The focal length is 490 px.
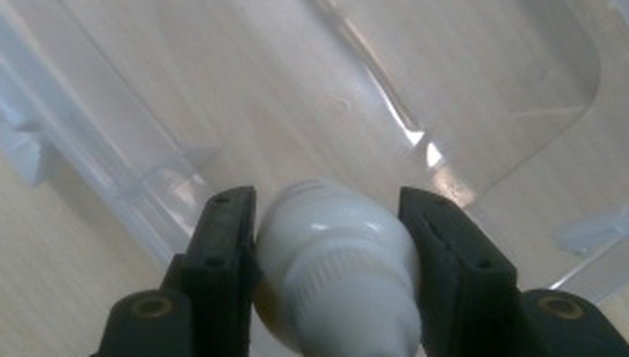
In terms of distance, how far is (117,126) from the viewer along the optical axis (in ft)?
0.71

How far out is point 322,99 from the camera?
0.736 ft

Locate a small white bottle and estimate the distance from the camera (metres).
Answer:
[340, 284], 0.076 metres

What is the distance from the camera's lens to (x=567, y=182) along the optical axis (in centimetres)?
23.8

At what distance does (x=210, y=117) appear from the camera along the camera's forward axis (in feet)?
0.72

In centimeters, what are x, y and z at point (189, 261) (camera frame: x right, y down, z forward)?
(-2.0, 1.3, 7.5)

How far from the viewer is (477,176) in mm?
234

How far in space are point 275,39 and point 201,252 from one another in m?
0.16

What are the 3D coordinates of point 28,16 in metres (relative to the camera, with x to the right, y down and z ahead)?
(-0.128, -0.072, 0.210)

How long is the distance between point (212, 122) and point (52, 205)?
84 millimetres

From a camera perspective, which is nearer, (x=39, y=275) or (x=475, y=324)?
(x=475, y=324)

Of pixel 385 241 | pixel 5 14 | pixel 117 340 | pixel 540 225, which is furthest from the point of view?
pixel 540 225

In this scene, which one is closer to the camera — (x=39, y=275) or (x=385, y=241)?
(x=385, y=241)

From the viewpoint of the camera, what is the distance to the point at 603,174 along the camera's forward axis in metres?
0.24

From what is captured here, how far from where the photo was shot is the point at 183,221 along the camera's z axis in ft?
0.73

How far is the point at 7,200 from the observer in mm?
215

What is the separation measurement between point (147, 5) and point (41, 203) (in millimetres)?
103

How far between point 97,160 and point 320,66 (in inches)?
4.89
